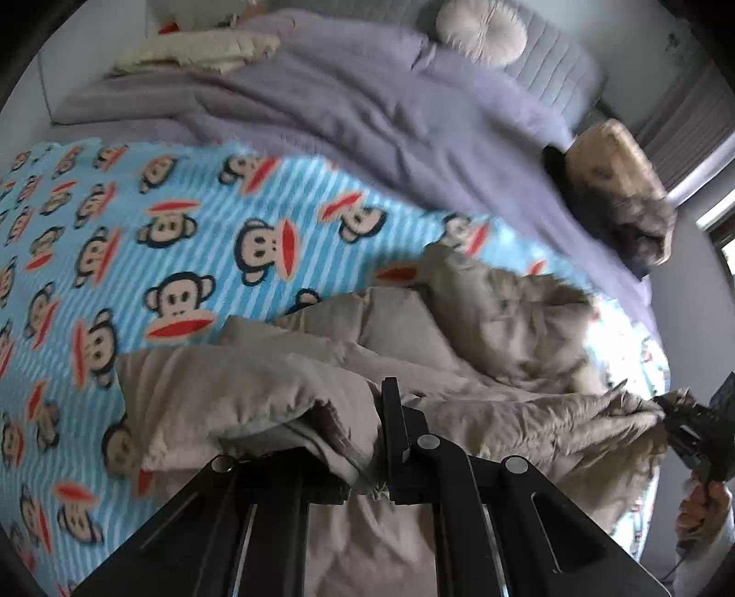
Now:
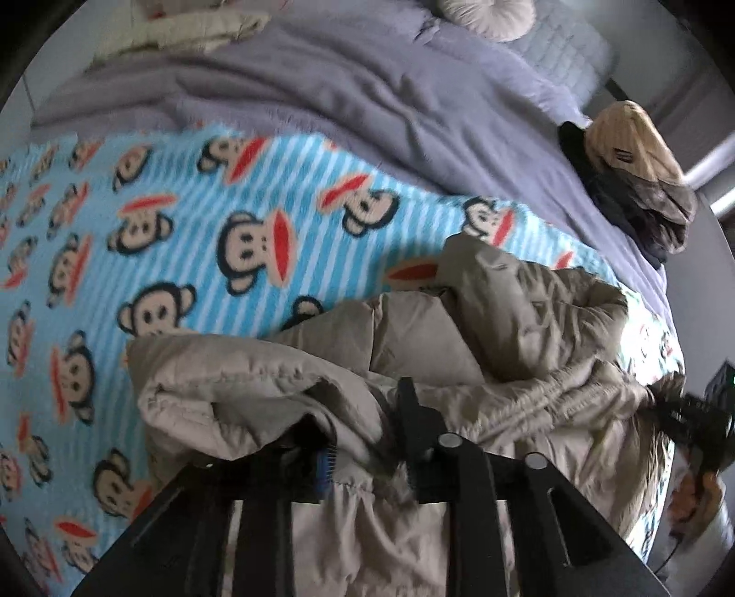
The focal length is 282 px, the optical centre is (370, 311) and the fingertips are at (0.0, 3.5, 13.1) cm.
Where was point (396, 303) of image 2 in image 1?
[381, 295]
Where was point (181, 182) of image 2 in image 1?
[203, 190]
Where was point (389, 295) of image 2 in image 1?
[375, 288]
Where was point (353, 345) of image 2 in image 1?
[344, 325]
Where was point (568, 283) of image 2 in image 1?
[537, 286]
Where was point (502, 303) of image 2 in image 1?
[468, 296]
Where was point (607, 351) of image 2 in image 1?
[572, 343]
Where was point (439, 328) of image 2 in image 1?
[416, 314]
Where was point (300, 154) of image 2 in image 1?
[305, 174]
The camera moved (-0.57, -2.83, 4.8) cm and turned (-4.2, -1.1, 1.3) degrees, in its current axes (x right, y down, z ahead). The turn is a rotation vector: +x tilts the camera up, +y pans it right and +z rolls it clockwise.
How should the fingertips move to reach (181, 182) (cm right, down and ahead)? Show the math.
Match in image 1: (203, 190)
Lens distortion: too large to triangulate
Depth ≈ 21.7 cm
Right of the camera ≈ -19.3 cm
Down from the camera ≈ -13.2 cm
Offset = (right, down, depth) − fingertips = (-19.3, -13.2, 21.7) − (0.0, 3.5, 13.1) = (-19.3, -16.7, 8.6) cm
Between the fingers? no
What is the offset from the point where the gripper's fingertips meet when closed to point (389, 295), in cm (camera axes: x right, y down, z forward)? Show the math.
Match in image 1: (375, 288)
Lens distortion: small
With the camera's turn undone = (375, 288) rotated by (4.2, 1.1, -1.3) degrees = (380, 267)
Parallax in y = 267 − 295 = -28 px
Pixels from centre = 267 − 311 = -44 px
Depth = (focal length × move down − pixels from centre × move ahead) ÷ parallax = (282 × (-2.83) − (-44) × 4.8) ÷ (-28) = (-798.06 − (-211.2)) ÷ (-28) = -586.86 ÷ (-28) = 21.0 cm
Right of the camera = (x − centre x) × depth ÷ focal length = (389 − 370) × 21.0 ÷ 282 = 1.4 cm
Down from the camera = (y − centre y) × depth ÷ focal length = (295 − 311) × 21.0 ÷ 282 = -1.2 cm
Offset = (right, down, depth) − fingertips = (1.4, -1.2, 21.0) − (0.0, 3.5, 13.1) = (1.4, -4.7, 7.9) cm
Between the fingers? no
